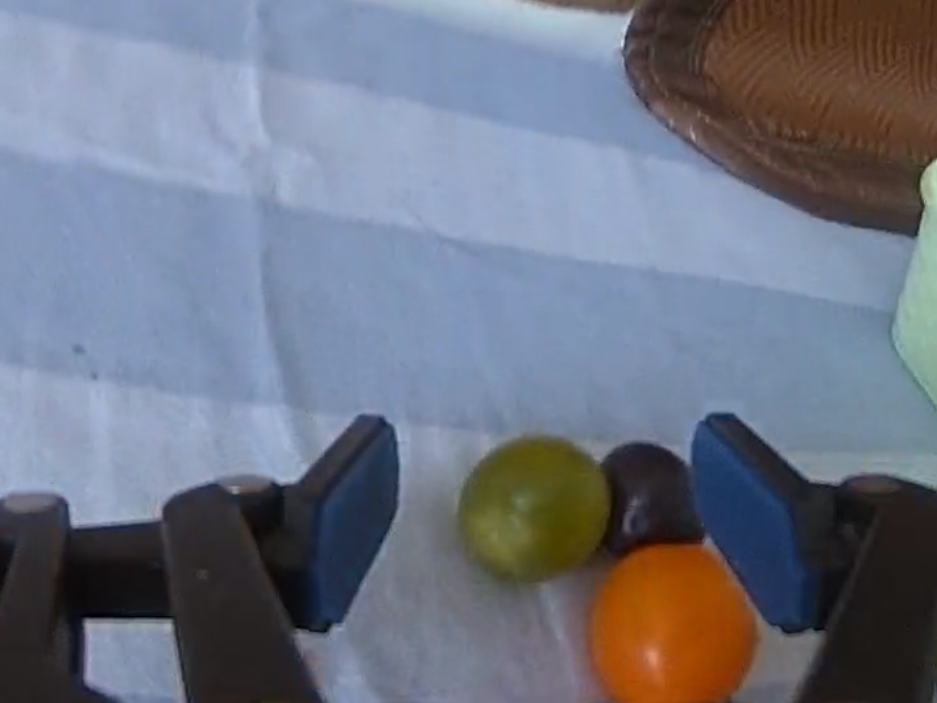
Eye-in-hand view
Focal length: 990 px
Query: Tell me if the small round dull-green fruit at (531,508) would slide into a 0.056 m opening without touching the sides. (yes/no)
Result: Yes
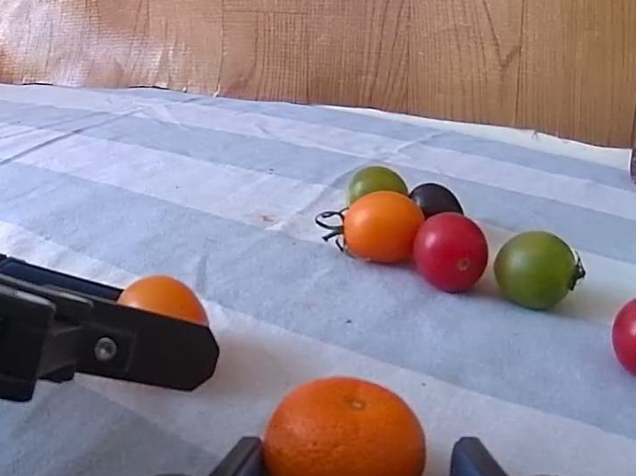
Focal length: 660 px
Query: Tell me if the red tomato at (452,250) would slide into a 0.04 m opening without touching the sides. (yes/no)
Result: Yes
